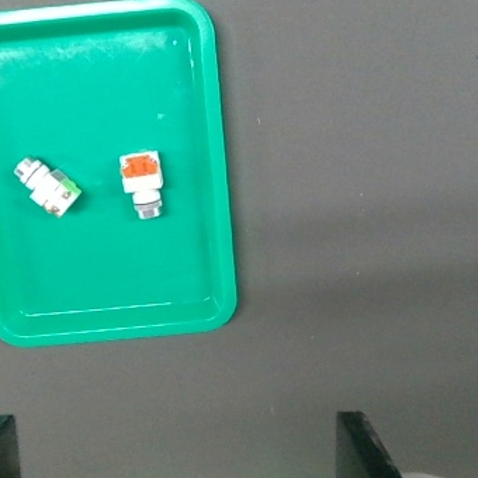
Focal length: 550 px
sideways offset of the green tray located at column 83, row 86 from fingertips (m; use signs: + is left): 0.118
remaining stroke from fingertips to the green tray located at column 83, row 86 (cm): 38.6
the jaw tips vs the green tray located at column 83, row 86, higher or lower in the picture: lower
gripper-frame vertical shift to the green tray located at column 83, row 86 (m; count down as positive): -0.183
